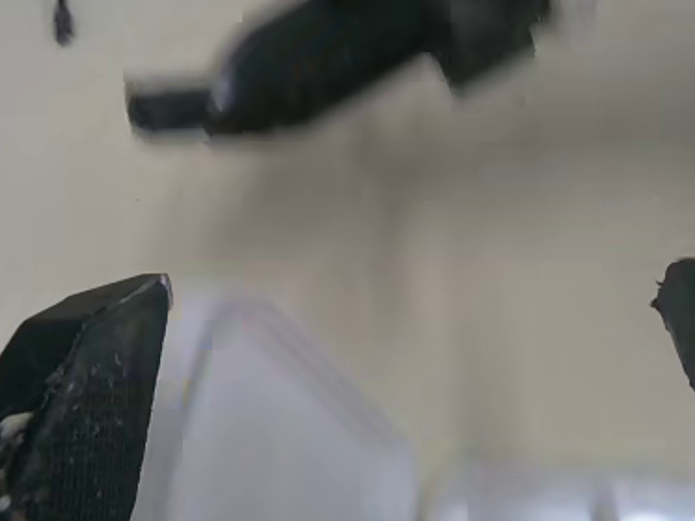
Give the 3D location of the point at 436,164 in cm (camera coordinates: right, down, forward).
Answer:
(3.7, -3.9, 29.9)

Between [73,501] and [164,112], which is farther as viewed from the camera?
[164,112]

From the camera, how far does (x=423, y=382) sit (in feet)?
0.772

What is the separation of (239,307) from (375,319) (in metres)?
0.115

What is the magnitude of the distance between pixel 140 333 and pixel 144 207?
223mm

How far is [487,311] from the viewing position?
0.250 metres

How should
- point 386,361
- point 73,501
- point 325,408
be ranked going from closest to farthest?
point 73,501
point 325,408
point 386,361

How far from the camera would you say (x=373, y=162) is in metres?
0.304

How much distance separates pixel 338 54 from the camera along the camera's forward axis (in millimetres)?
201

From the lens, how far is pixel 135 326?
0.091 m

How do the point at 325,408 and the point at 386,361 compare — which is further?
the point at 386,361

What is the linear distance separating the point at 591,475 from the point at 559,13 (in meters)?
0.126

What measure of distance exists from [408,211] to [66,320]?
0.699 feet

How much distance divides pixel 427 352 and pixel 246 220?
0.311 feet

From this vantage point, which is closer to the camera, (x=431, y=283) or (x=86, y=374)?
(x=86, y=374)

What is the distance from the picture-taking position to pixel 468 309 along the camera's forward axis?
0.252 m

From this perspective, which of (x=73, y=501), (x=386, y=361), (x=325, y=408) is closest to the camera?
(x=73, y=501)

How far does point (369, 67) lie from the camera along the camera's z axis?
204 mm

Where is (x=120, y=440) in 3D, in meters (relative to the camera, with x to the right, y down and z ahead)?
(-0.025, 0.020, 0.083)

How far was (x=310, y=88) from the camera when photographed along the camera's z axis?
20.7 centimetres

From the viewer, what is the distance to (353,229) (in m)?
0.282

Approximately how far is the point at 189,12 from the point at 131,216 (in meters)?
0.164

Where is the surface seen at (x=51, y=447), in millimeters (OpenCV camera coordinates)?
(-26, 17, 66)
